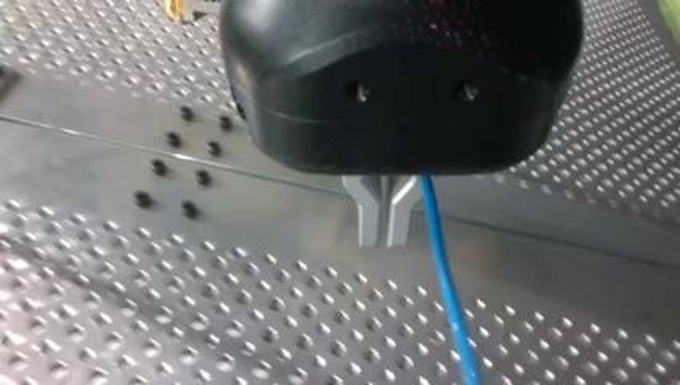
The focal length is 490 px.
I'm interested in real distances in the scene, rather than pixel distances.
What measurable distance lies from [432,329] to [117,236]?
0.203m

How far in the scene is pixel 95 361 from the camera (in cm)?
25.1

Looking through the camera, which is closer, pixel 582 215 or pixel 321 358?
pixel 321 358

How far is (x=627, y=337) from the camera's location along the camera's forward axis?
12.78 inches

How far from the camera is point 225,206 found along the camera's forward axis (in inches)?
13.11

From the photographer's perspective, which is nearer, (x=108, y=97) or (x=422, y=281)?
(x=422, y=281)

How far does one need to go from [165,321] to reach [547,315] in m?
0.241

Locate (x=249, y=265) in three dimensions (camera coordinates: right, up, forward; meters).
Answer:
(-0.061, -0.037, 0.307)

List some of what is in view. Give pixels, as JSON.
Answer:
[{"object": "cable", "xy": [445, 281]}]

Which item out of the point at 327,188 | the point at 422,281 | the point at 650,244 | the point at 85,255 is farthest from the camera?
the point at 650,244

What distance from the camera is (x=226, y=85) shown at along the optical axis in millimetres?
416

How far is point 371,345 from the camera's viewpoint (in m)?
0.288

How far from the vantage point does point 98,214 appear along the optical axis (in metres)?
0.310

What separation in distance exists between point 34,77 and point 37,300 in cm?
20.0

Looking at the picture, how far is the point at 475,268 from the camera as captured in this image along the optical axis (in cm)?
34.0

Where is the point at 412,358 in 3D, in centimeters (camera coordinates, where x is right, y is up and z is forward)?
(4.0, -8.9, 28.8)

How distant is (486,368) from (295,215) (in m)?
0.157

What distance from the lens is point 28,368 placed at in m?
0.243
